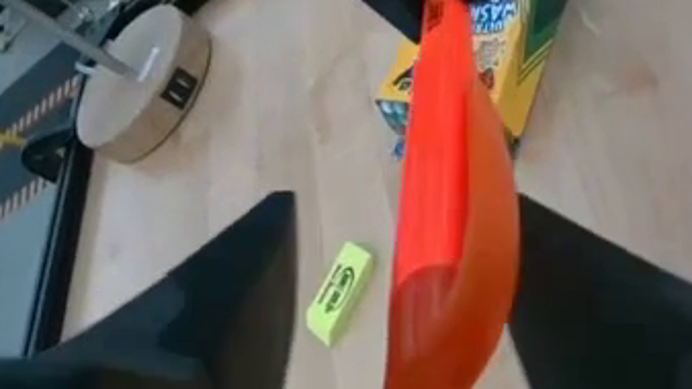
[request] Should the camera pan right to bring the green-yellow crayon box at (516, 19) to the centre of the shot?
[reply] Yes
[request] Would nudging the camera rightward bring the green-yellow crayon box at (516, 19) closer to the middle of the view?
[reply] Yes
